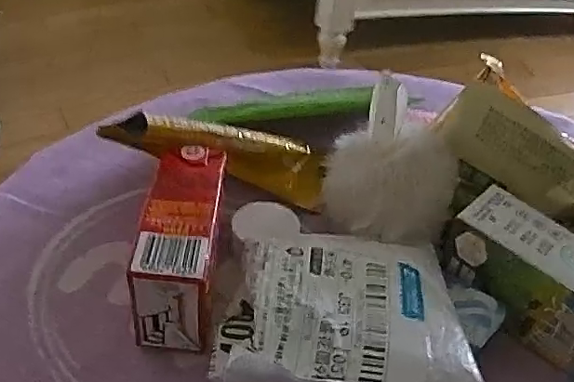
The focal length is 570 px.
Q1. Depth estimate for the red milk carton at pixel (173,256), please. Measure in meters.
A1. 0.212 m from the camera.

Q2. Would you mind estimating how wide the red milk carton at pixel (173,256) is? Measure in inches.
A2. I'd say 1.2 in.

